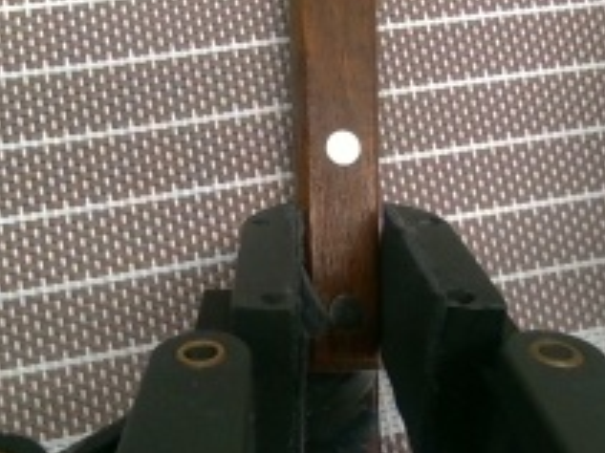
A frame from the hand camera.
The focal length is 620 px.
Range to the spot at (534,399) (millimeters)? Tell me briefly.
Answer: Depth: 63 millimetres.
Range to the spot at (391,305) (millimeters)? Tell me briefly.
Answer: Depth: 91 millimetres.
Range to the spot at (348,133) (millimeters)? Tell me briefly.
Answer: Depth: 97 millimetres.
Range to the spot at (477,239) (millimeters)? Tell me briefly.
Answer: Depth: 122 millimetres.
Range to the spot at (491,291) (millimeters)? Tell me briefly.
Answer: Depth: 77 millimetres.
Range to the spot at (543,368) (millimeters)? Tell me briefly.
Answer: Depth: 68 millimetres.
